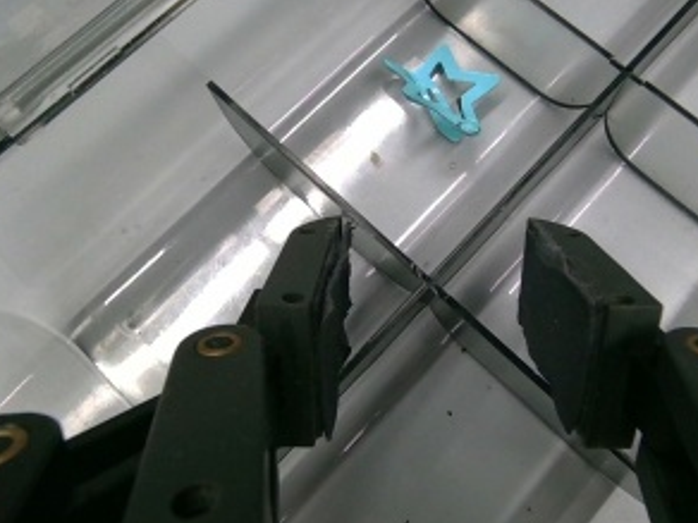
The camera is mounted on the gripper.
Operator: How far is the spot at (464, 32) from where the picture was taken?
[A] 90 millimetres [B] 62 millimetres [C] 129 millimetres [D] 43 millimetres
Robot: [C]
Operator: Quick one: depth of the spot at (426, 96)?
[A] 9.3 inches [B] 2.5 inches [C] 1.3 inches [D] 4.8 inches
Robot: [D]
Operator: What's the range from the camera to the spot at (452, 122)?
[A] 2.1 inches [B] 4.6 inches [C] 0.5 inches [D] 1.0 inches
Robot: [B]
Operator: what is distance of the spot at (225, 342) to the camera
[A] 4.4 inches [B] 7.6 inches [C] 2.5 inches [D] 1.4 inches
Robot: [C]
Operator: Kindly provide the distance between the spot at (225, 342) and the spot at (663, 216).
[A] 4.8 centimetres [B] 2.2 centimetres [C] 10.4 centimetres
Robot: [C]
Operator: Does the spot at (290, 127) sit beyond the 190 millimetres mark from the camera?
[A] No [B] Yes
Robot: [A]
